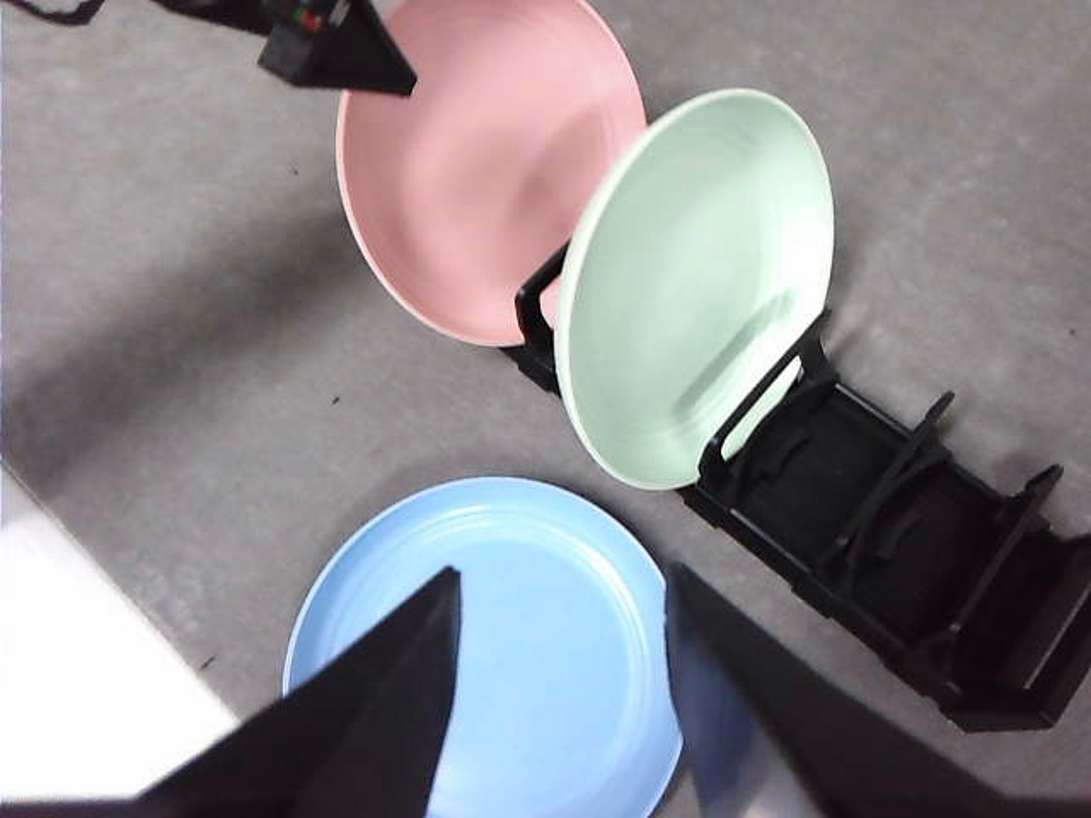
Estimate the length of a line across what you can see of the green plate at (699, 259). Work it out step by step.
Actual size ≈ 18.7 cm
Opposite edges: (576, 428), (802, 123)
Apparent size = √((802 − 576)² + (428 − 123)²) = 380 px
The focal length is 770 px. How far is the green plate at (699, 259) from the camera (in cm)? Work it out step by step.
Distance from the camera = focal length × actual size / apparent size = 770 × 18.7 / 380 = 37.9 cm
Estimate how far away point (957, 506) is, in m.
0.43
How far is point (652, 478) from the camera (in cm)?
39.7
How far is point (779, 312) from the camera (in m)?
0.45
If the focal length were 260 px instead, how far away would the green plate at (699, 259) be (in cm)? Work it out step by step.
Distance from the camera = focal length × actual size / apparent size = 260 × 18.7 / 380 = 12.8 cm
